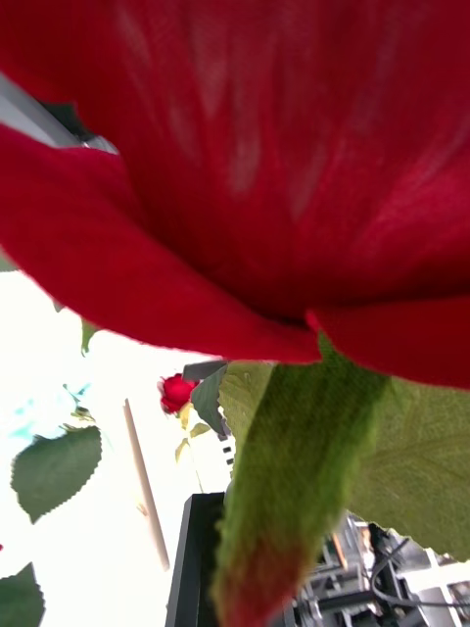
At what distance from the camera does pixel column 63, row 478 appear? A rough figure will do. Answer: About 39 centimetres from the camera.
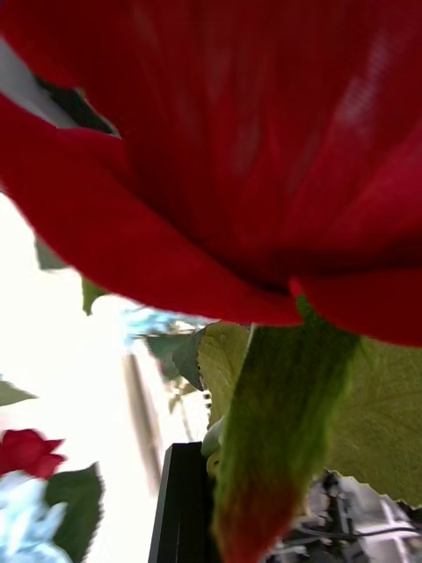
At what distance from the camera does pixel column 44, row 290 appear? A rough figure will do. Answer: About 56 centimetres from the camera.
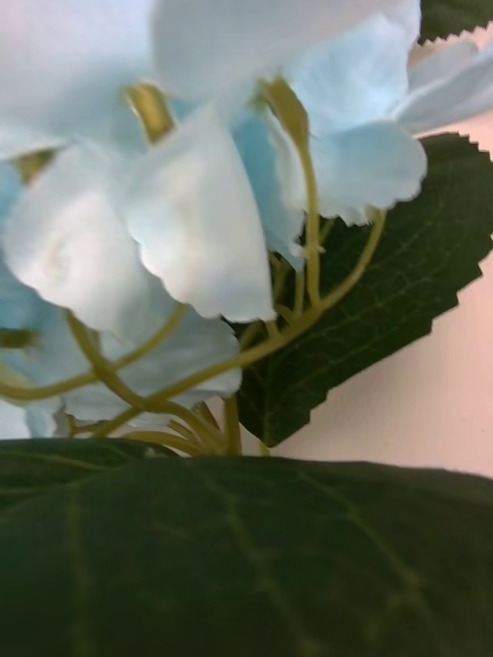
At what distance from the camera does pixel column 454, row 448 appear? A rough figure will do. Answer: About 12 centimetres from the camera.
